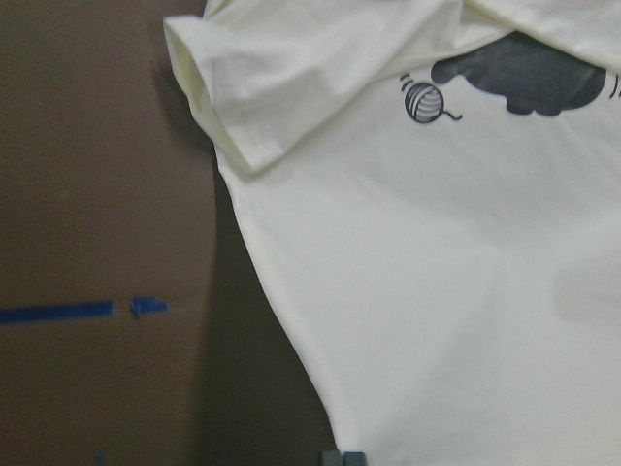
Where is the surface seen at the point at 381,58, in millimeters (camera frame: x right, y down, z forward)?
(50, -126, 320)

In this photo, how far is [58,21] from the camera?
0.297 meters

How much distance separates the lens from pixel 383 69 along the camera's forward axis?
326 millimetres

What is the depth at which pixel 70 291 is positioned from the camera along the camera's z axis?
30.4 cm

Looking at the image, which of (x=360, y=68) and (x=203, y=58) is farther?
(x=360, y=68)

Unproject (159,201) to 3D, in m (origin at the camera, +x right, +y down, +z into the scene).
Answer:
(-0.105, -0.024, 0.312)

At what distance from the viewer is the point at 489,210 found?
0.348 m

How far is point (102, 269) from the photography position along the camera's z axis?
307 mm

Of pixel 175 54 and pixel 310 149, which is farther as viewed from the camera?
pixel 310 149

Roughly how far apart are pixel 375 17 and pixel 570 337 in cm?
27.7

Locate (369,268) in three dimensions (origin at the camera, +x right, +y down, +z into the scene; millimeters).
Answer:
(42, 24, 324)

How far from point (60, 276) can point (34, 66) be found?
139 millimetres

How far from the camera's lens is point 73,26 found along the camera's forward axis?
29.8 centimetres

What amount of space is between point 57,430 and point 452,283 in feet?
0.966

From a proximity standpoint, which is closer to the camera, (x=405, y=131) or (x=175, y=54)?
(x=175, y=54)

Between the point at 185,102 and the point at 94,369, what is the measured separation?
0.193 m

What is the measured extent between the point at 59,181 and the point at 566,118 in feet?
1.237

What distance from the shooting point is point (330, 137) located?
12.87 inches

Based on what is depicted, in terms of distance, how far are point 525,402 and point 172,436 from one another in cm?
25.3

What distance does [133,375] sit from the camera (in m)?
0.313

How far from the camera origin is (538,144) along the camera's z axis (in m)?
0.352
